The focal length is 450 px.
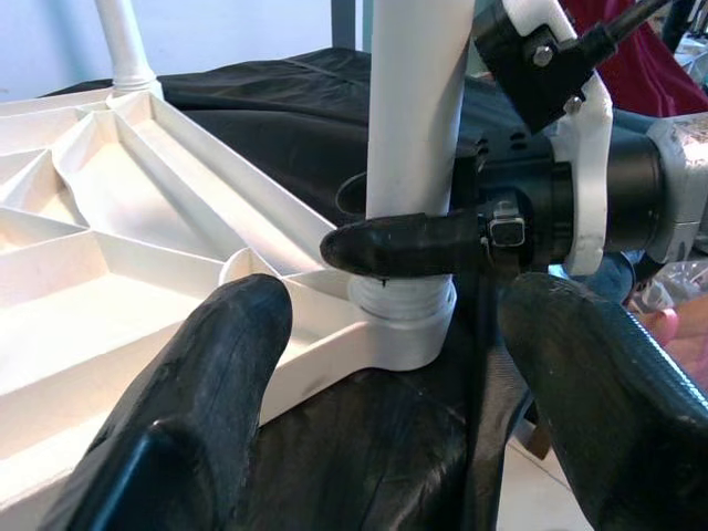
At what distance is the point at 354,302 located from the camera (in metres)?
0.211

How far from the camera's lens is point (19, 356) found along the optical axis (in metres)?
0.203

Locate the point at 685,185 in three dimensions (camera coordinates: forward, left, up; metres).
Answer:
(0.162, -0.115, 0.030)

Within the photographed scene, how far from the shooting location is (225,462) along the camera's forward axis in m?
0.065

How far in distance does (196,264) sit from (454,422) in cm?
14.8

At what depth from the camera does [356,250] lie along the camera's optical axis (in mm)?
186

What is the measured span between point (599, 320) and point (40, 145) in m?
0.447

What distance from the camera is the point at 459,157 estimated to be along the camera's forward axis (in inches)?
7.76

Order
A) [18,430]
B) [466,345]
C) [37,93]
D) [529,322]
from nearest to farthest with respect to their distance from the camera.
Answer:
[529,322]
[18,430]
[466,345]
[37,93]

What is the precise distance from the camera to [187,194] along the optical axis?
30.9 centimetres

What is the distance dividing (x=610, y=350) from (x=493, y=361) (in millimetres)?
149

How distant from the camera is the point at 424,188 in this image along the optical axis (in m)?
0.182

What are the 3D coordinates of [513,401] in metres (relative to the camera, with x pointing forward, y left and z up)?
(0.195, -0.066, -0.056)

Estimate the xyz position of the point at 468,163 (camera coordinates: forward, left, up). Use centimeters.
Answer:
(19.5, -4.7, 4.6)

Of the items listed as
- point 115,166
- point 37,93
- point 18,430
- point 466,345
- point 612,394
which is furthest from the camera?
point 37,93

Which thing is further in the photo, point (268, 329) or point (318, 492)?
point (318, 492)

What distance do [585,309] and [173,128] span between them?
1.414ft

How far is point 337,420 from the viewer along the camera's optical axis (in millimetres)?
194

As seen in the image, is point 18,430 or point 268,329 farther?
point 18,430

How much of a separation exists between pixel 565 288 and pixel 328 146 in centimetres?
34.6

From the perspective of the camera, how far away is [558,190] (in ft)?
0.562

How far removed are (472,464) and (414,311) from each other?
2.55 inches

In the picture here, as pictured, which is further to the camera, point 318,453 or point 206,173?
point 206,173
